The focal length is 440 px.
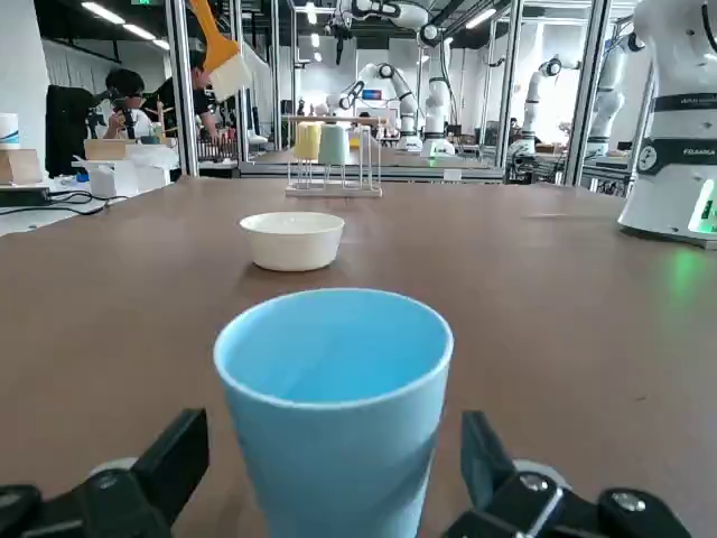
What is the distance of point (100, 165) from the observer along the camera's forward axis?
3.303 ft

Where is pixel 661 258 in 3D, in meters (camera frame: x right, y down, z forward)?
(0.395, -0.022, 0.566)

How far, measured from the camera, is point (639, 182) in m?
0.693

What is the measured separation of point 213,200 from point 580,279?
0.755 meters

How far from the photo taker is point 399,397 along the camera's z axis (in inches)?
4.59

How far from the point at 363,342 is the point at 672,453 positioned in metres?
0.170

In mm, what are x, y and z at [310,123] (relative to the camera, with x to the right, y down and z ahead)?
(-117, -358, 1027)

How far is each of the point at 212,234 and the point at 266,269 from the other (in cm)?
19.8

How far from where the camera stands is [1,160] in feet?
3.739

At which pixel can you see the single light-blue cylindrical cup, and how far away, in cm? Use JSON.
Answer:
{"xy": [334, 415], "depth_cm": 11.2}

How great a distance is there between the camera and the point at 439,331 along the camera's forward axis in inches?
5.91

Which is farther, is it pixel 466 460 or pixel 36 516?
pixel 466 460

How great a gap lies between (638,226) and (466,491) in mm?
665

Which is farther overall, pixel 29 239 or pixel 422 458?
pixel 29 239

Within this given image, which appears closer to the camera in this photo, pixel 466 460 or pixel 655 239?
pixel 466 460

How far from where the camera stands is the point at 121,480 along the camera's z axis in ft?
0.319

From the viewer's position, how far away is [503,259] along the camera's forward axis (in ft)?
1.790

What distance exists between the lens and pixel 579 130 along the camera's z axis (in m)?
1.320
